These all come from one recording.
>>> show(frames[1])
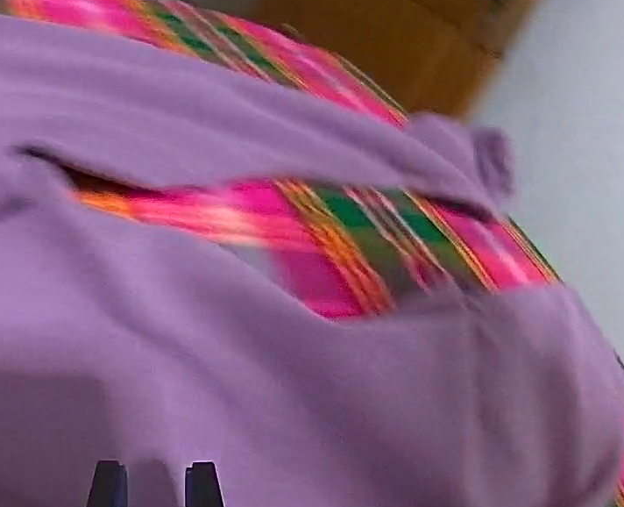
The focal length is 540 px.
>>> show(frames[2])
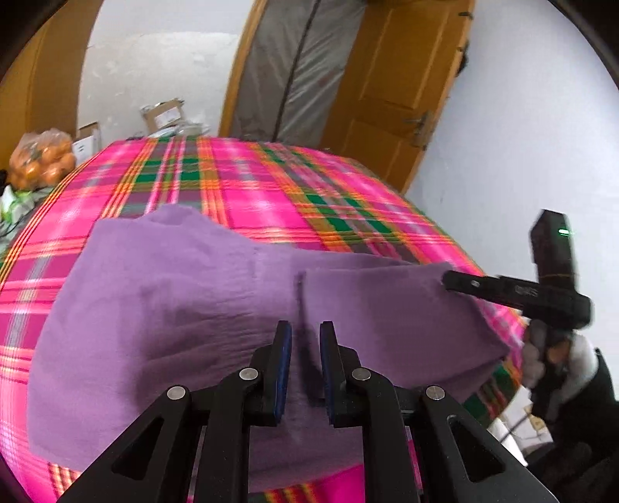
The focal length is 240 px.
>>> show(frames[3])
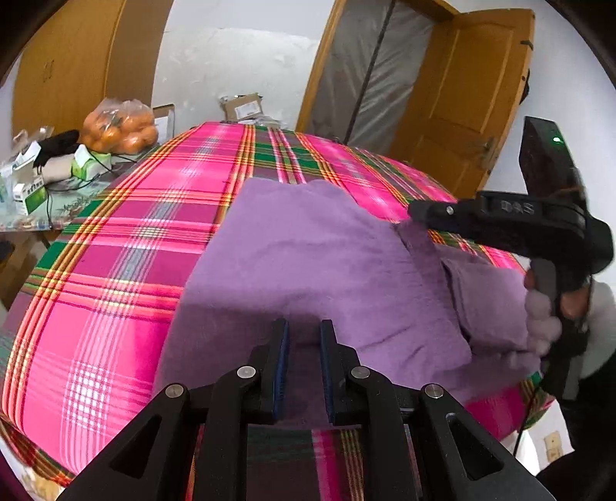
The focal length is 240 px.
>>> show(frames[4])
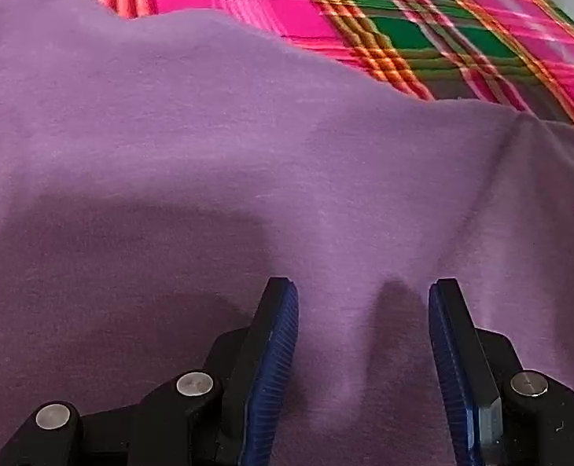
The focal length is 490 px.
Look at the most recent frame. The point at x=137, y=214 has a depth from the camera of 0.138 m.
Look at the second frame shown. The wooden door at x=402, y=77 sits 0.888 m from the camera.
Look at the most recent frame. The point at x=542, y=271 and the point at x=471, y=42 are 0.200 m apart.
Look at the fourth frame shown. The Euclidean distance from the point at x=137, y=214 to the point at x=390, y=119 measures 0.100 m.
